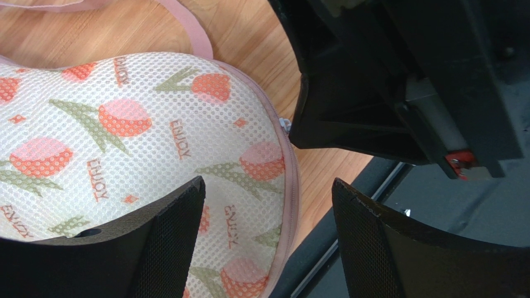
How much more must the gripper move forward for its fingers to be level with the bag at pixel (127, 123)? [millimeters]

29 millimeters

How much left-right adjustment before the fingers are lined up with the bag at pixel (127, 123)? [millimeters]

80 millimeters to the left

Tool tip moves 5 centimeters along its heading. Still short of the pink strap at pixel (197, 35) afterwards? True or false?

true

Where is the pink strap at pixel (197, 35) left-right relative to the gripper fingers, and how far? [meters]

0.054 meters to the left

